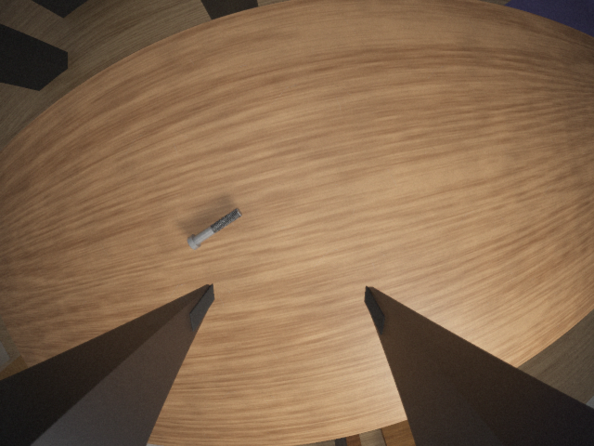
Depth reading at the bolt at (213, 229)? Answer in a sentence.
The camera is 257 mm from the bolt at (213, 229).
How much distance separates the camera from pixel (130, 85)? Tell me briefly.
About 235 mm from the camera.
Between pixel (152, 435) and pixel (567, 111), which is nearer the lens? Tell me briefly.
Looks like pixel (567, 111).
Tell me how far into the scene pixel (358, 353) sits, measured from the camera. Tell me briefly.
About 303 mm from the camera.
